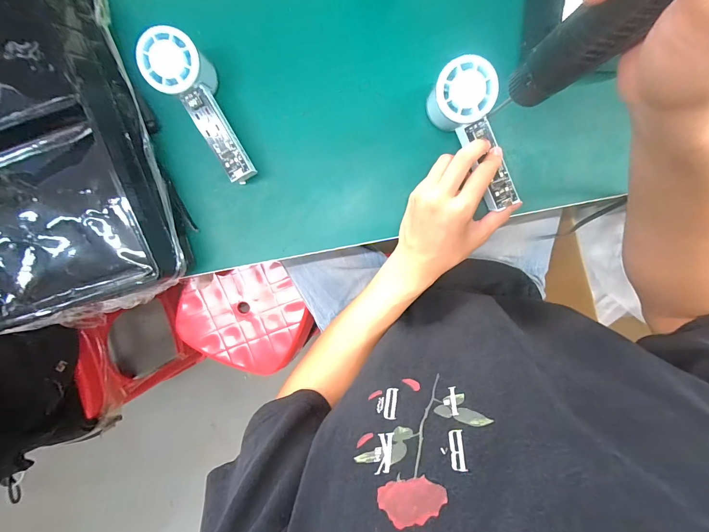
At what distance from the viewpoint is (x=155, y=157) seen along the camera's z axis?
1.205 ft

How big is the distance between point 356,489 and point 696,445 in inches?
7.62

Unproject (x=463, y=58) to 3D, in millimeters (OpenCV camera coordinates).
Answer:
(102, -194, 310)

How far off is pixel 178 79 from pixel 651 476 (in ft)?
1.512

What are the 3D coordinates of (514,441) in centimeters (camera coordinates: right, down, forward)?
(9.6, 10.5, 19.9)

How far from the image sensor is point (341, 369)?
1.231 feet

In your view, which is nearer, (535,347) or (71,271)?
(535,347)

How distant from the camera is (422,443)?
0.217m

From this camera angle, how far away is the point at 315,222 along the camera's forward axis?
0.389 metres

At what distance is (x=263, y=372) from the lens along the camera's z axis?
2.433ft

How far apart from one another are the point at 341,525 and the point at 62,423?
834 millimetres

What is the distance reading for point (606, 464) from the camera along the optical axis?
0.583 ft

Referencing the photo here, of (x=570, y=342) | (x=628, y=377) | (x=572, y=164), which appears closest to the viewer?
(x=628, y=377)

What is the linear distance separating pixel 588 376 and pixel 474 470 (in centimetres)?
13.3

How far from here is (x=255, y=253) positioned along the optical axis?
39.3cm

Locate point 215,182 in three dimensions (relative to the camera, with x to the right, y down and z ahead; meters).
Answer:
(-0.165, -0.100, 0.393)

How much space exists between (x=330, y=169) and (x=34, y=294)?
1.191 ft

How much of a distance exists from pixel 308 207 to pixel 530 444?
1.001ft

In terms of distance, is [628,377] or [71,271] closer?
[628,377]

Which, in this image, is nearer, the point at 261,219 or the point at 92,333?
the point at 261,219

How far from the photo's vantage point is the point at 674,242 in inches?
9.29

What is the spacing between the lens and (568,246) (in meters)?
0.791

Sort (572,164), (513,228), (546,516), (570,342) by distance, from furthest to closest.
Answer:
(513,228)
(572,164)
(570,342)
(546,516)
